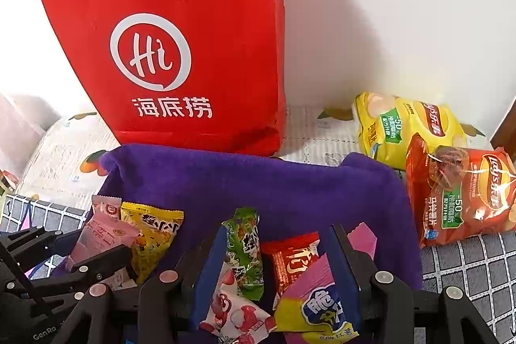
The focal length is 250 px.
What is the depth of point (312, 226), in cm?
24.3
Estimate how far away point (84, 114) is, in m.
0.378
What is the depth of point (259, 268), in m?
0.200
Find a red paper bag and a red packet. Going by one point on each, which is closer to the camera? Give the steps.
Red paper bag: at (191, 54), depth ≈ 18.1 cm
Red packet: at (296, 265), depth ≈ 20.2 cm
Compare the depths: 18.1 < 20.2
Closer: red paper bag
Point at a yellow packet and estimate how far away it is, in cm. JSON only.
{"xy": [153, 235], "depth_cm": 20.9}
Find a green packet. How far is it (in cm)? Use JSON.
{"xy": [245, 255], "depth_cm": 19.3}
